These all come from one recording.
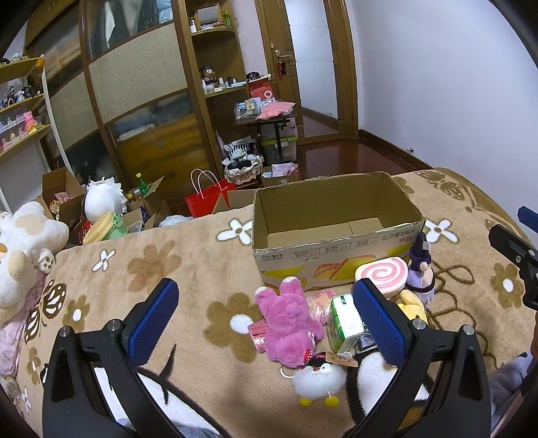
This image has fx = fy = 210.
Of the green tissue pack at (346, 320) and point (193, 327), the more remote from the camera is point (193, 327).
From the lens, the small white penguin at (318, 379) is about 0.174 m away.
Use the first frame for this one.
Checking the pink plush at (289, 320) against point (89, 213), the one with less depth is the pink plush at (289, 320).
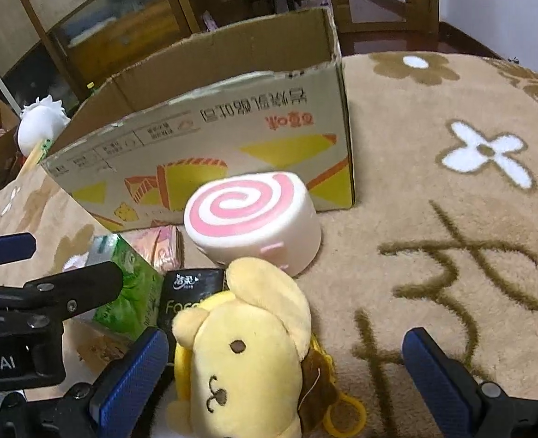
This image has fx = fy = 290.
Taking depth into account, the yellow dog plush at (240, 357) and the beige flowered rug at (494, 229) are 0.181 m apart.
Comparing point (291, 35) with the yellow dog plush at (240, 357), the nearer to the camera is the yellow dog plush at (240, 357).
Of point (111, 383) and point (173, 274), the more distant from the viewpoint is point (173, 274).
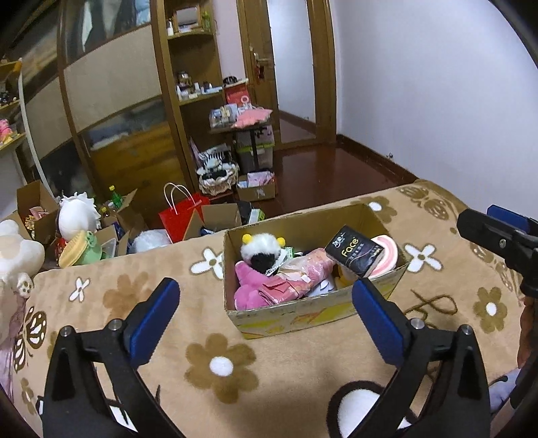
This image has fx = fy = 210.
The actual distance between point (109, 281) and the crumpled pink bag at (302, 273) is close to 0.442 m.
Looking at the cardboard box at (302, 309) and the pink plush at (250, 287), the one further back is the pink plush.
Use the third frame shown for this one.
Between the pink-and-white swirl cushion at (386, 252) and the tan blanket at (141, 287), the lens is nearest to the pink-and-white swirl cushion.
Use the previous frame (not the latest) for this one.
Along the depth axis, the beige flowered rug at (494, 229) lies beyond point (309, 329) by 0.025 m.
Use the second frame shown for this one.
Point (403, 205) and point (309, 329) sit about 0.118 m from each other.
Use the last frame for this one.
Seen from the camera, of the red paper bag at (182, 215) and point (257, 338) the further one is the red paper bag at (182, 215).
